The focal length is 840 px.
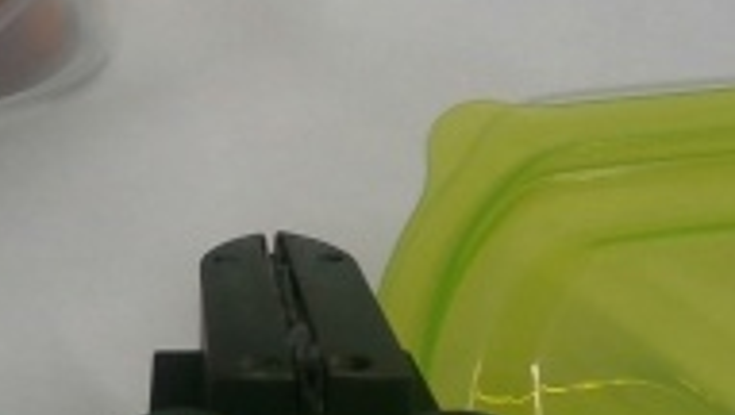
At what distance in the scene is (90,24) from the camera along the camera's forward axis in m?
0.188

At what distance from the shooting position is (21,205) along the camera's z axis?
0.585ft

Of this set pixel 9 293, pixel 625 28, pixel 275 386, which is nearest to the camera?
pixel 275 386

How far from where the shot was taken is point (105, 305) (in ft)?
0.552

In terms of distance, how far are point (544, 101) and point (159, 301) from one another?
0.100 m

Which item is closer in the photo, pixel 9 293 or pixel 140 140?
pixel 9 293

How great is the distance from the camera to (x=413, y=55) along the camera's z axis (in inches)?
8.28

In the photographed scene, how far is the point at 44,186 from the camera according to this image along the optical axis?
0.595 feet

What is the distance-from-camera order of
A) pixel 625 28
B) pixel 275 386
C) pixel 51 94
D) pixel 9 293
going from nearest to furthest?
1. pixel 275 386
2. pixel 9 293
3. pixel 51 94
4. pixel 625 28

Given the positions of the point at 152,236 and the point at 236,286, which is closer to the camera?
the point at 236,286

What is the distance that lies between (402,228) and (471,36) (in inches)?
2.30

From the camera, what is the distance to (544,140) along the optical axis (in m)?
0.194

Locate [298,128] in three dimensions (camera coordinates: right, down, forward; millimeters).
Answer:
(-17, -18, 196)

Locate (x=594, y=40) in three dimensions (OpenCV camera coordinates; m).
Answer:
(0.053, -0.040, 0.218)

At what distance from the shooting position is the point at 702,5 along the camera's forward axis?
227mm

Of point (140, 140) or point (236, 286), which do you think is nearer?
point (236, 286)

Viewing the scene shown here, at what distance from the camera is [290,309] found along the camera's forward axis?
94 millimetres

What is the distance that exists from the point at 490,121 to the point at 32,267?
10.7 cm

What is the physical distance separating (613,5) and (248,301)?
16.1 centimetres

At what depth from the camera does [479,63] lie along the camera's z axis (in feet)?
0.693

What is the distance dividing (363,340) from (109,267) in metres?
0.102

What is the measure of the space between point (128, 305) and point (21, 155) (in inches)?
1.89

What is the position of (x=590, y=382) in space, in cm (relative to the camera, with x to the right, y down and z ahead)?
(4.2, 3.4, 17.0)
